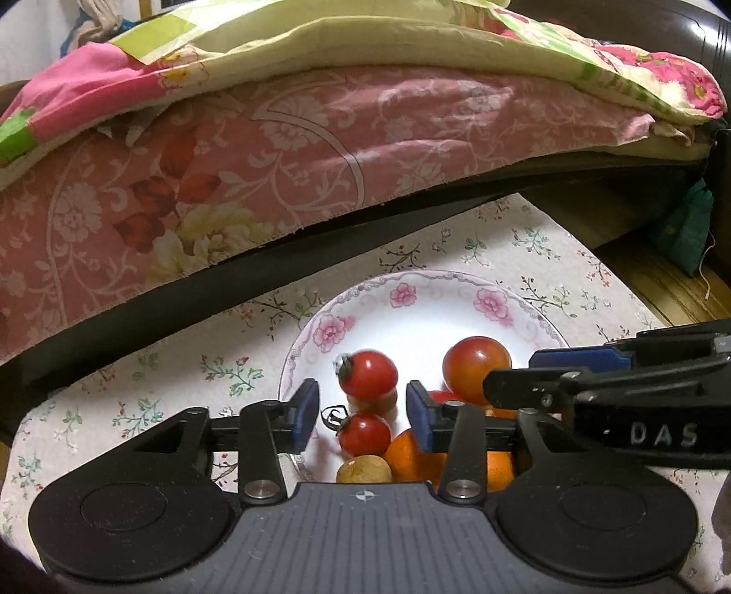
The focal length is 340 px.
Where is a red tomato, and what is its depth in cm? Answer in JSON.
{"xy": [366, 374], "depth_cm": 15.7}
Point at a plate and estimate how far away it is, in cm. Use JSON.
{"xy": [410, 316], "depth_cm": 24.1}
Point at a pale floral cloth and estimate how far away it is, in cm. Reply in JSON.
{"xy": [224, 363], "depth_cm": 23.2}
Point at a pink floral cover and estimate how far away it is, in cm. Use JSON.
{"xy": [245, 166], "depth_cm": 20.1}
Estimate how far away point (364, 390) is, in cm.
15.8
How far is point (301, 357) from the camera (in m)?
0.20
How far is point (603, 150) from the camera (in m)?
0.34
